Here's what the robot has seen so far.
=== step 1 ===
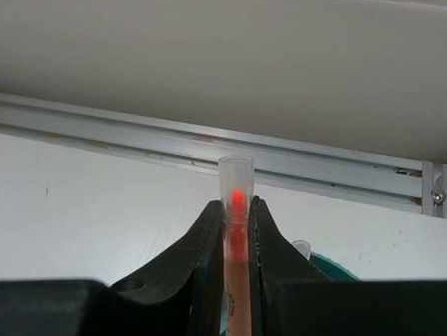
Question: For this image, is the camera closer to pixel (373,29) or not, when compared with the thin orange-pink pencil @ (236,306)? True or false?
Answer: False

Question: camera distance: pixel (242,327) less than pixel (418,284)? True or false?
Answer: False

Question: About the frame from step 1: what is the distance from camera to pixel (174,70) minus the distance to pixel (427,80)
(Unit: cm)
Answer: ~7.2 centimetres

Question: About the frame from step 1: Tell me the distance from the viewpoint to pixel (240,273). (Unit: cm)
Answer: ~14.2 centimetres

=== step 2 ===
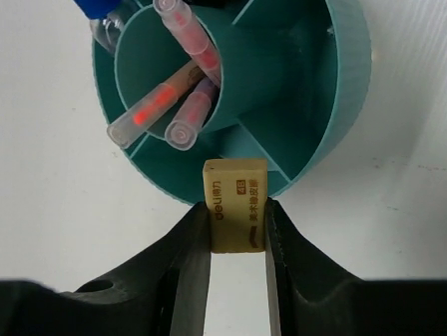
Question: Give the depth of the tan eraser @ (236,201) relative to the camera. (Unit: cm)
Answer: ~13.9 centimetres

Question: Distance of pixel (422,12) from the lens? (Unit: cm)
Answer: ~22.1 centimetres

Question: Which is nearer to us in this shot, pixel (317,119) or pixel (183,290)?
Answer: Pixel (183,290)

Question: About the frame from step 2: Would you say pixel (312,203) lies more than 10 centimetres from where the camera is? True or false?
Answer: True

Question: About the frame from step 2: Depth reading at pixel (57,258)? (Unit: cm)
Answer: ~48.1 centimetres

